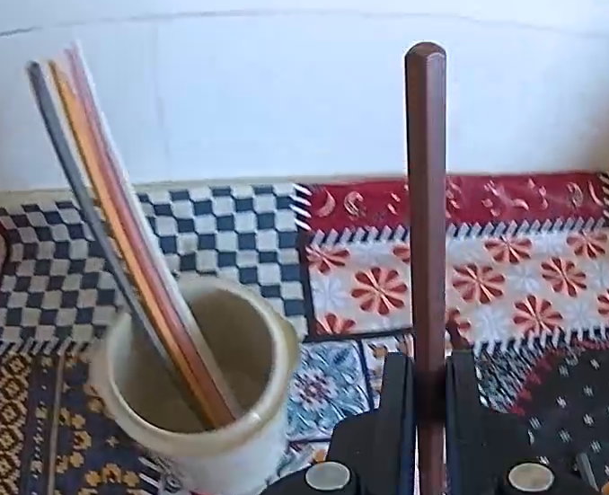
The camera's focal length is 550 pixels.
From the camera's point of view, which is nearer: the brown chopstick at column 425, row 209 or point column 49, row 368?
The brown chopstick at column 425, row 209.
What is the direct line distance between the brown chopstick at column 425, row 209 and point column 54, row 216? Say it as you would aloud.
Thirty-six centimetres.
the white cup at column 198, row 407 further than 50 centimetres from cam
No.
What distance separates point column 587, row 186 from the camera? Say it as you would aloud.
Forty-one centimetres.
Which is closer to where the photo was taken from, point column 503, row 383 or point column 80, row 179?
Point column 80, row 179.
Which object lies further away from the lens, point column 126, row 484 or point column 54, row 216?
Point column 54, row 216.
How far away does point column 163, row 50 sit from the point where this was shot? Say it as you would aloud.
Thirty-one centimetres.
